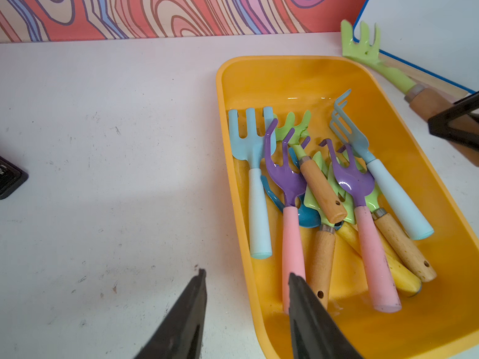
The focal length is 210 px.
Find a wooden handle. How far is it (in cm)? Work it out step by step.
Location: (328, 200)
Opposite edges: (303, 157), (340, 221)
Size in pixels = √((340 − 303)² + (221 − 157)²) = 74 px
Actual size ≈ 9.0 cm
Distance from the camera = focal length × actual size / size in pixels = 210 × 9.0 / 74 = 25.5 cm
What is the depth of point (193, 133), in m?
0.317
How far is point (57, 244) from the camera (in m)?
0.227
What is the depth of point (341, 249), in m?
0.264
